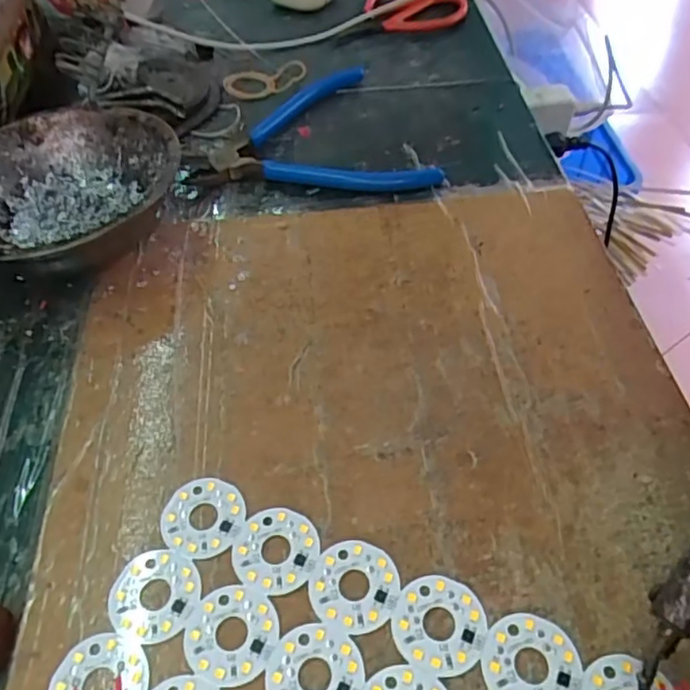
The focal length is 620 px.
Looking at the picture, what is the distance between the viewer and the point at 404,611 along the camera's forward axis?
0.685ft

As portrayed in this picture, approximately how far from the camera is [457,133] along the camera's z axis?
1.295 ft

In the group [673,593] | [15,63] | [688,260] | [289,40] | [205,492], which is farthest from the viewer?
[688,260]

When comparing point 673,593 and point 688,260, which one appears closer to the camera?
point 673,593

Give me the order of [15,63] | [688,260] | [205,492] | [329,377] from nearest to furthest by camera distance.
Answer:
[205,492]
[329,377]
[15,63]
[688,260]

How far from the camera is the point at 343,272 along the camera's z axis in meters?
0.313

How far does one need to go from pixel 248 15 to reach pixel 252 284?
293 mm

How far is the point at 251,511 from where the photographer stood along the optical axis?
23.3 cm

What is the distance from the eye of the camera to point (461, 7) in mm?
499

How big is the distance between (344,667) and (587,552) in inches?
3.69

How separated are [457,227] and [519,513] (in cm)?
16.3

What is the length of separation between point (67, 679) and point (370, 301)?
19.2 cm

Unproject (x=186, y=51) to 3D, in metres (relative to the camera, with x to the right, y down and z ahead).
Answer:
(-0.115, -0.213, 0.452)

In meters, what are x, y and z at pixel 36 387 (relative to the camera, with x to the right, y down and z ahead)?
(-0.138, 0.019, 0.279)

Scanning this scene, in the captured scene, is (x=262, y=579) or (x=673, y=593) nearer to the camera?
(x=673, y=593)

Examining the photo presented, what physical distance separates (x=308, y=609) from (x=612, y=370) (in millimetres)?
162

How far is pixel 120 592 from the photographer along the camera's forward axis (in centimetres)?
21.6

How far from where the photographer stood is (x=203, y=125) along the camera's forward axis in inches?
15.70

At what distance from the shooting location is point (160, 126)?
1.090 ft

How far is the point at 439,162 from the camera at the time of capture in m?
0.376

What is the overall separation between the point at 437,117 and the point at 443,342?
0.193 m

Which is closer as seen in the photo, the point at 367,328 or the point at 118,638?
the point at 118,638

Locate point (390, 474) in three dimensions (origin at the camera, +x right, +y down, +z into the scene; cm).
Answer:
(1.8, 5.0, 24.2)
